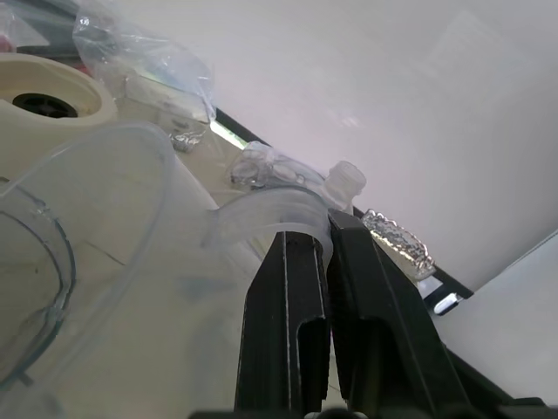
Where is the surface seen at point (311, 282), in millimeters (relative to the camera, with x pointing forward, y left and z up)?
(65, -7, -14)

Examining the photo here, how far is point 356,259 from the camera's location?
0.07m

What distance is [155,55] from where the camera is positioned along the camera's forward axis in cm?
60.8

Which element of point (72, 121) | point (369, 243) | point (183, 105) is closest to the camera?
point (369, 243)

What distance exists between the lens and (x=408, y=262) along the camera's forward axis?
0.62m

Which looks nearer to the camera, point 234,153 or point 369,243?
point 369,243

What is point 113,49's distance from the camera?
570 mm

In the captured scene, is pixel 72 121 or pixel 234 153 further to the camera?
pixel 234 153

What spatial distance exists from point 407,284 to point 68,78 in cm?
36.4

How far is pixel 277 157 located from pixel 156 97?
237mm

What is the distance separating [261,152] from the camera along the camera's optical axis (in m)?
0.64

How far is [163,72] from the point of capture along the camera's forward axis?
1.990 ft

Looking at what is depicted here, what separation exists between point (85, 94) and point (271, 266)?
0.34 m

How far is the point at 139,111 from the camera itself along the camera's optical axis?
22.15 inches

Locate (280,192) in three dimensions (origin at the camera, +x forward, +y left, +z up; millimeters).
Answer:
(90, -1, 4)

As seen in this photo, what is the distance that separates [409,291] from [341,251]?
0.01 meters

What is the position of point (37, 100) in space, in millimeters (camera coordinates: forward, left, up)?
(297, 209, 95)

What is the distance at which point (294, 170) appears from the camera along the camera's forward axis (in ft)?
2.08

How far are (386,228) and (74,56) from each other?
0.60 meters

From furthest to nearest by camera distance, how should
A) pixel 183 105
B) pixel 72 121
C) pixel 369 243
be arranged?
pixel 183 105
pixel 72 121
pixel 369 243

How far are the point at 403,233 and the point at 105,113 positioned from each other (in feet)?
1.79

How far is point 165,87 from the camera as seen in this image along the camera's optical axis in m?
0.59
